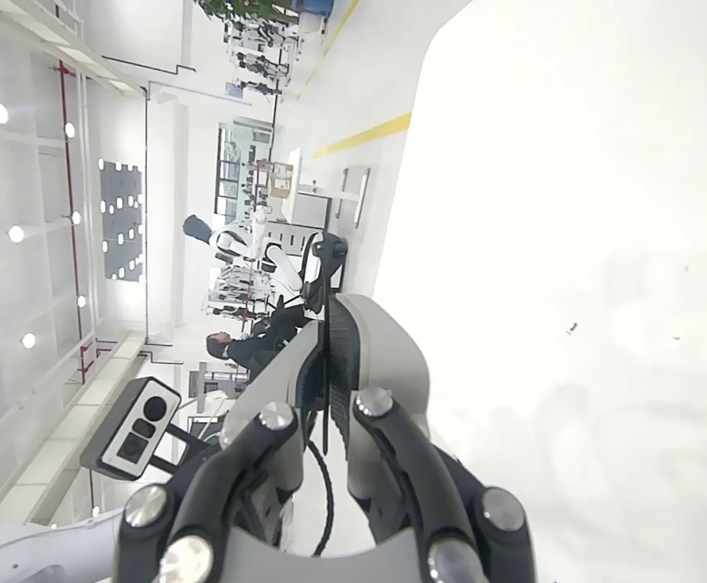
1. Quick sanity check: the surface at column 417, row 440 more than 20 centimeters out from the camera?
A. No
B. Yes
A
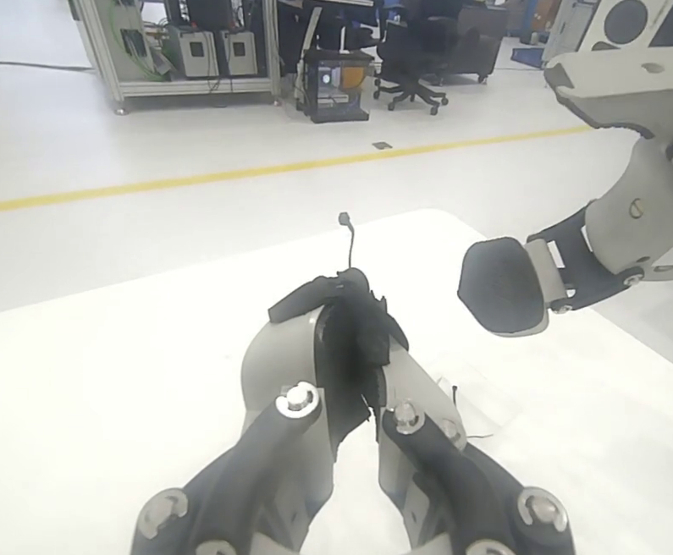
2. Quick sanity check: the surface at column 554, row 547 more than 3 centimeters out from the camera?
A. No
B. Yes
B
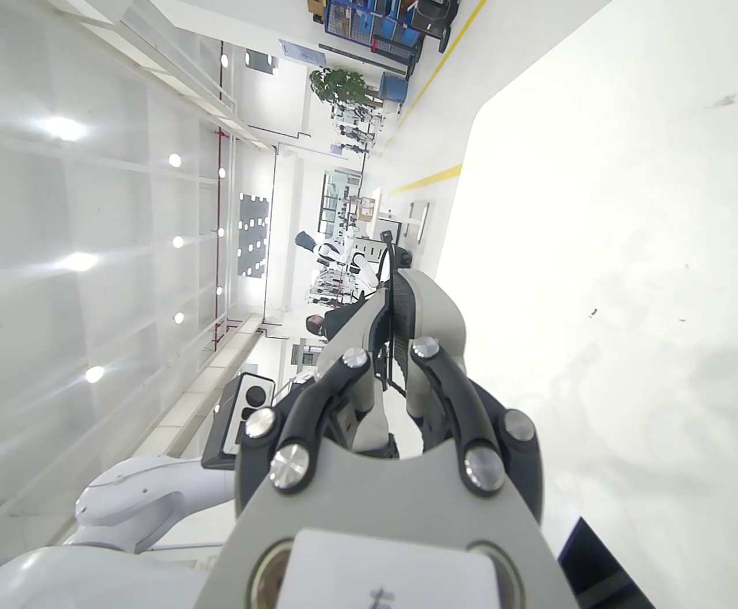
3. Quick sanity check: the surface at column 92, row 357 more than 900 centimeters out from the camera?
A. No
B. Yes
A
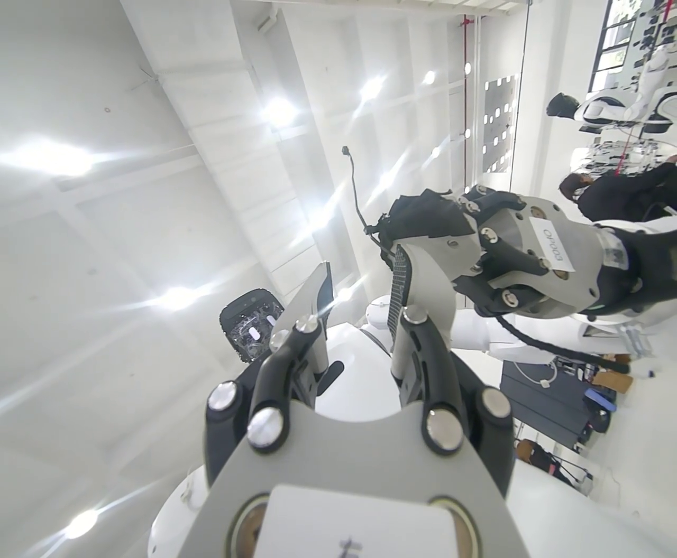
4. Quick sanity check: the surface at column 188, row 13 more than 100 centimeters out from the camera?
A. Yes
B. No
A
